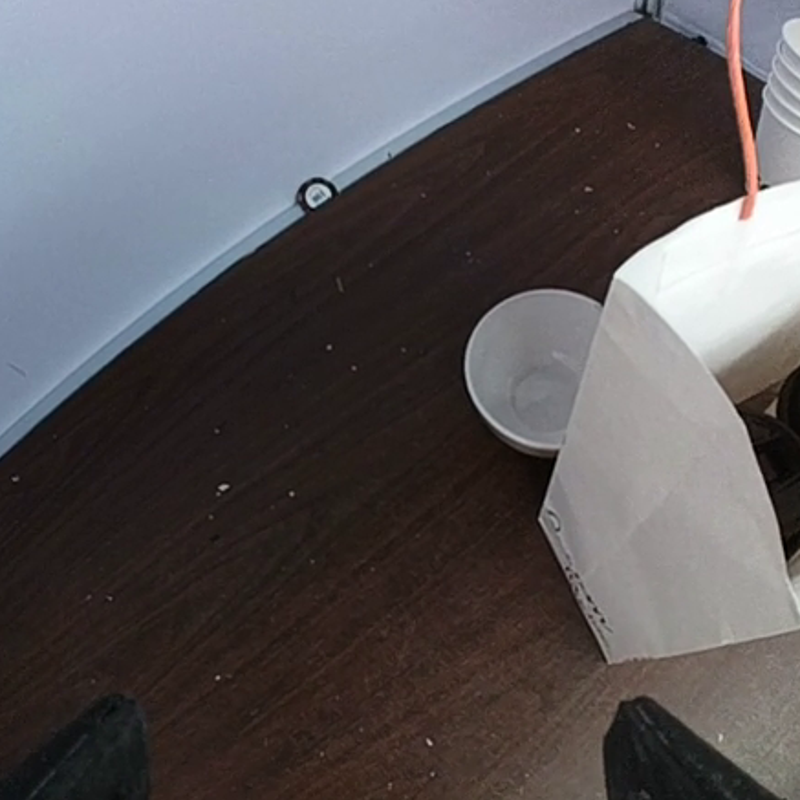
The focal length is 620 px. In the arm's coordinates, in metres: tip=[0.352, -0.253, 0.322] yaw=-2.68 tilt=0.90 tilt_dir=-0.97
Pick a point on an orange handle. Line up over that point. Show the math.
Orange handle: pixel (747, 127)
Going straight down, the gripper lands at: (457, 711)
Error right in the image ≈ 0.112 m
Error up in the image ≈ 0.154 m
Image right, in the arm's axes = (cos(yaw), sin(yaw)) = (cos(-2.68), sin(-2.68)) = (-0.895, -0.445)
Image up, in the arm's axes = (-sin(yaw), cos(yaw)) = (0.445, -0.895)
Move = error right × image right + error up × image up = 0.112 × (-0.895, -0.445) + 0.154 × (0.445, -0.895) = (-0.032, -0.188) m
Goal = tip + move = (0.352, -0.253) + (-0.032, -0.188) = (0.320, -0.441) m
Distance to move = √((-0.032)² + (-0.188)²) = 0.191 m
Lined up already (within 0.02 m)? 0.191 ≥ 0.02, so no
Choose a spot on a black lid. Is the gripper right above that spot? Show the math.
Black lid: pixel (784, 460)
Going straight down, the gripper lands at: (457, 711)
Error right in the image ≈ 0.173 m
Error up in the image ≈ 0.104 m
Image right, in the arm's axes = (cos(yaw), sin(yaw)) = (cos(-2.68), sin(-2.68)) = (-0.895, -0.445)
Image up, in the arm's axes = (-sin(yaw), cos(yaw)) = (0.445, -0.895)
Move = error right × image right + error up × image up = 0.173 × (-0.895, -0.445) + 0.104 × (0.445, -0.895) = (-0.109, -0.170) m
Goal = tip + move = (0.352, -0.253) + (-0.109, -0.170) = (0.243, -0.423) m
Distance to move = √((-0.109)² + (-0.170)²) = 0.202 m
Lined up (within 0.02 m)? 0.202 ≥ 0.02, so no
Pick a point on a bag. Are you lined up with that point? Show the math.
Bag: pixel (658, 520)
Going straight down, the gripper lands at: (457, 711)
Error right in the image ≈ 0.084 m
Error up in the image ≈ 0.065 m
Image right, in the arm's axes = (cos(yaw), sin(yaw)) = (cos(-2.68), sin(-2.68)) = (-0.895, -0.445)
Image up, in the arm's axes = (-sin(yaw), cos(yaw)) = (0.445, -0.895)
Move = error right × image right + error up × image up = 0.084 × (-0.895, -0.445) + 0.065 × (0.445, -0.895) = (-0.046, -0.096) m
Goal = tip + move = (0.352, -0.253) + (-0.046, -0.096) = (0.306, -0.349) m
Distance to move = √((-0.046)² + (-0.096)²) = 0.106 m
Lined up (within 0.02 m)? 0.106 ≥ 0.02, so no
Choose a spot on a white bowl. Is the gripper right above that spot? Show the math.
White bowl: pixel (528, 350)
Going straight down, the gripper lands at: (457, 711)
Error right in the image ≈ 0.061 m
Error up in the image ≈ 0.242 m
Image right, in the arm's axes = (cos(yaw), sin(yaw)) = (cos(-2.68), sin(-2.68)) = (-0.895, -0.445)
Image up, in the arm's axes = (-sin(yaw), cos(yaw)) = (0.445, -0.895)
Move = error right × image right + error up × image up = 0.061 × (-0.895, -0.445) + 0.242 × (0.445, -0.895) = (0.053, -0.244) m
Goal = tip + move = (0.352, -0.253) + (0.053, -0.244) = (0.405, -0.497) m
Distance to move = √(0.053² + (-0.244)²) = 0.250 m
Lined up (within 0.02 m)? 0.250 ≥ 0.02, so no
